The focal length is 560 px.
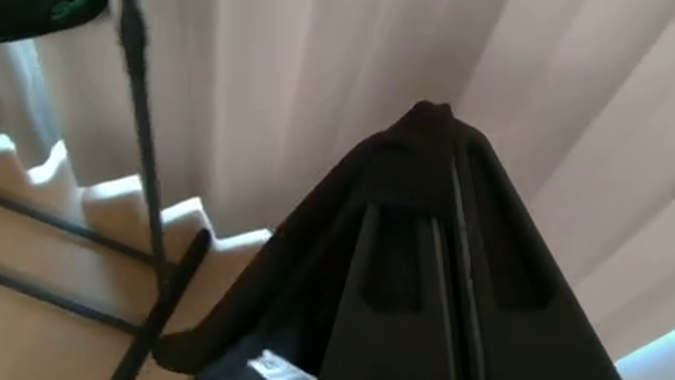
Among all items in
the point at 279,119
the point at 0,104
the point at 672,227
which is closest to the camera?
the point at 672,227

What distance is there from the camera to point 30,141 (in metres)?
1.382

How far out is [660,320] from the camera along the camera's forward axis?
106.8cm

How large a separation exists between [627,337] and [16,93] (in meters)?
1.410

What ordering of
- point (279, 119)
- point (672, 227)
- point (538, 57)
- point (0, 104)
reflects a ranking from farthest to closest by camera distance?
point (0, 104) → point (279, 119) → point (672, 227) → point (538, 57)

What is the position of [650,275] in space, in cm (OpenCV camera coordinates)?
(58.7, 16.2, 100.0)

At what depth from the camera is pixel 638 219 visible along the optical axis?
0.888 metres

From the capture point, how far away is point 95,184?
4.739 feet

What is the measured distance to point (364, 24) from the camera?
769 millimetres

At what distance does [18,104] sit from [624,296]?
1.342 meters

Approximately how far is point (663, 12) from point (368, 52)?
387 millimetres

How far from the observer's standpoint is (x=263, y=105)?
3.440 feet

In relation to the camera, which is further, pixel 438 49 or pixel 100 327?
pixel 100 327

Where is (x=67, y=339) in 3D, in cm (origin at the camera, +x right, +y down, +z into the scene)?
(-56.3, 31.4, 125.9)

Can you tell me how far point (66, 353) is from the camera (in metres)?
1.243

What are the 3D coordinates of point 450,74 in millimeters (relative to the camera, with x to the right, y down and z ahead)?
(167, -167, 798)

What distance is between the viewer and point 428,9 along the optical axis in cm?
73.5

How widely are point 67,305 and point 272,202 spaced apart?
0.490 m

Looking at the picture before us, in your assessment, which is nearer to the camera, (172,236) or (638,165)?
(638,165)

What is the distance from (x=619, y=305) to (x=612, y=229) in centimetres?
26.7

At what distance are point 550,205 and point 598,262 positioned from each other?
0.176 metres

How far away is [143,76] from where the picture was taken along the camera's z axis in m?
0.732

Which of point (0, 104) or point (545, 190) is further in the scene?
point (0, 104)
